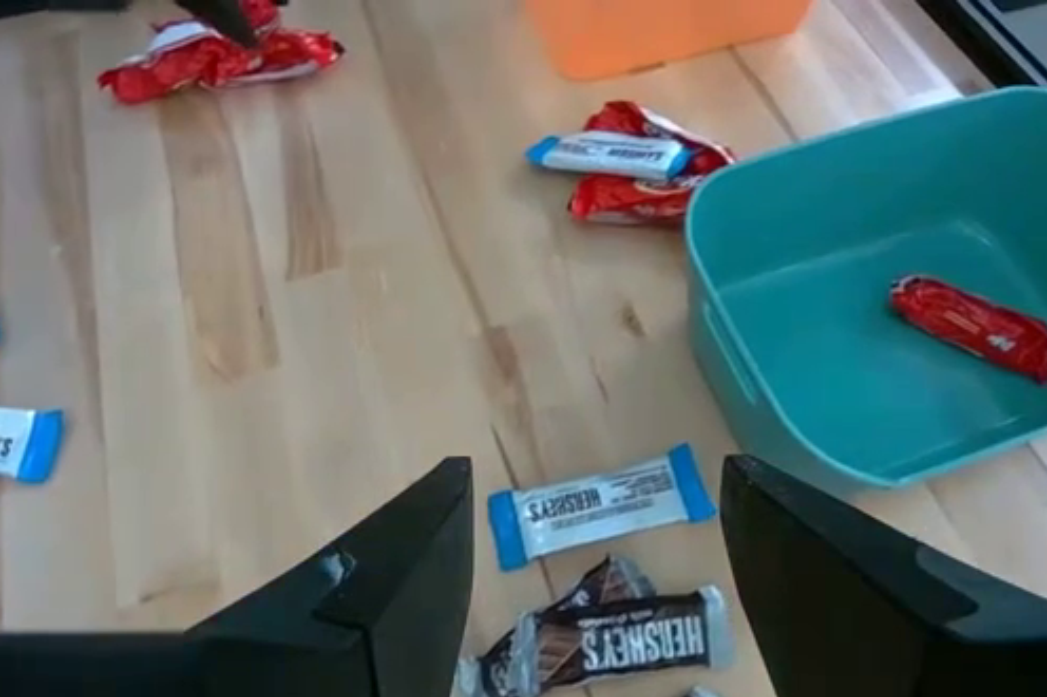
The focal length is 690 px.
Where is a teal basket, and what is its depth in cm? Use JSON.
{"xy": [993, 193], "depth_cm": 34.4}
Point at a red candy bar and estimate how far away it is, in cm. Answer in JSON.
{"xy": [999, 334], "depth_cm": 31.8}
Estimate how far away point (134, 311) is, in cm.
35.2
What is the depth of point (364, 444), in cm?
31.9
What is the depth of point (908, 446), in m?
0.31
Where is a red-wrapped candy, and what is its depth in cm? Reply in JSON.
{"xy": [191, 55], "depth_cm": 39.6}
